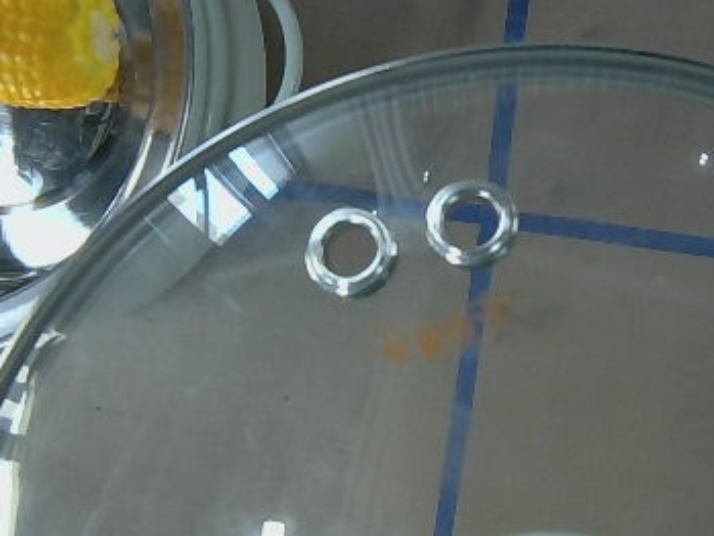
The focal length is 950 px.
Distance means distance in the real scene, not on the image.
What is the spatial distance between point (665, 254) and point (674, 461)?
11.2cm

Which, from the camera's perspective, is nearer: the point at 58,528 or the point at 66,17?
the point at 58,528

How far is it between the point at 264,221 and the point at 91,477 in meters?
0.069

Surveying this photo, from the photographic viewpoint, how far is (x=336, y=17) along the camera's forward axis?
0.473 metres

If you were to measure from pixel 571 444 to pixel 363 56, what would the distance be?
0.736ft

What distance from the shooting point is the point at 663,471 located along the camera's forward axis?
46.7 centimetres

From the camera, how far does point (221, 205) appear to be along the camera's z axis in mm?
213

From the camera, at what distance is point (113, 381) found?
0.219 meters

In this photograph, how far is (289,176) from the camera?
0.696 ft

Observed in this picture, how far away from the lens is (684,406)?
0.458 meters

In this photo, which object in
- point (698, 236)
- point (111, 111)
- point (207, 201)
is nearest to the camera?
point (207, 201)

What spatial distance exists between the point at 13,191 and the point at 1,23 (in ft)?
0.322

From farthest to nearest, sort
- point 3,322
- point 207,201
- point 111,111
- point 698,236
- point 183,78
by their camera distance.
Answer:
1. point 111,111
2. point 698,236
3. point 3,322
4. point 183,78
5. point 207,201

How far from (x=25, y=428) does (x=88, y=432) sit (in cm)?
1.4

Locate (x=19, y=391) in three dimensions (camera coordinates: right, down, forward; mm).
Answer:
(-70, 26, 206)

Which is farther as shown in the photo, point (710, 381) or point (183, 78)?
point (710, 381)

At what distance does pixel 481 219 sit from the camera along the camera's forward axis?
23.3 centimetres

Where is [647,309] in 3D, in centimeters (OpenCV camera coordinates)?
(14.8, 2.1, 46.8)

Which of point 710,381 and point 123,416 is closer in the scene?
point 123,416

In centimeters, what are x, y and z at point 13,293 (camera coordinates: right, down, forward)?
(-13.4, 1.1, 39.3)

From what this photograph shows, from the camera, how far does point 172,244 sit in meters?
0.215

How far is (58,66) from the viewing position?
392 mm

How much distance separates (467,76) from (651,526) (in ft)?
1.130
